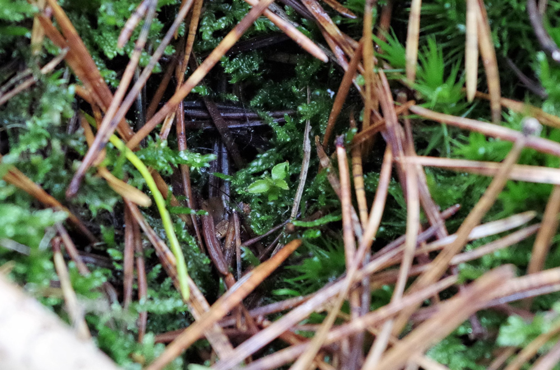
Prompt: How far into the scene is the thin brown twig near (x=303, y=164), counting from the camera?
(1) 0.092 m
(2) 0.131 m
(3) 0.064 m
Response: (1) 0.092 m

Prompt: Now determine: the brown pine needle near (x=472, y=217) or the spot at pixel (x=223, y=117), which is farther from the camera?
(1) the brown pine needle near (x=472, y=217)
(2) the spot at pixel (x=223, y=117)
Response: (2) the spot at pixel (x=223, y=117)

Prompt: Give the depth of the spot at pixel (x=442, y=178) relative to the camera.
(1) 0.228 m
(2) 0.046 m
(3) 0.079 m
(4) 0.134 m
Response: (3) 0.079 m

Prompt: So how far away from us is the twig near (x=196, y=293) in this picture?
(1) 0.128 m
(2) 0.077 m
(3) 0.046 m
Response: (2) 0.077 m

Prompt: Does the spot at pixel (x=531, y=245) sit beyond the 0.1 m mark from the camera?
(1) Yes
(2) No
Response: (2) No

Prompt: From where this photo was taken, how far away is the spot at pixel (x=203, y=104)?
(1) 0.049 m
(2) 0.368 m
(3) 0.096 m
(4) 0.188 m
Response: (3) 0.096 m

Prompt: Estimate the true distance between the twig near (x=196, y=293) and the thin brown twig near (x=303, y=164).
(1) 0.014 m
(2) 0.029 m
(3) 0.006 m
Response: (2) 0.029 m

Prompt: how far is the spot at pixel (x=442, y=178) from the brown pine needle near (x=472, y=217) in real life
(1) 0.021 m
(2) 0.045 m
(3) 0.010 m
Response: (3) 0.010 m

